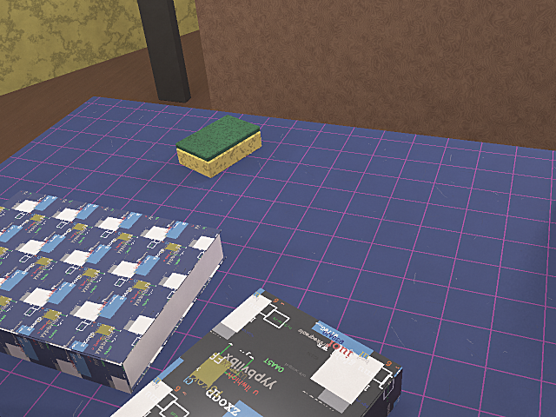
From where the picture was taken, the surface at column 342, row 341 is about 41.8 cm away.
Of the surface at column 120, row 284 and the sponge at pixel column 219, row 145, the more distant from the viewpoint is the sponge at pixel column 219, row 145.
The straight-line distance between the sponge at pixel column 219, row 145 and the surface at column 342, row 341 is 32.1 cm.
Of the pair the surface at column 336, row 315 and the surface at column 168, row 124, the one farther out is the surface at column 168, row 124.
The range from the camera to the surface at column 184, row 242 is 52.6 cm.
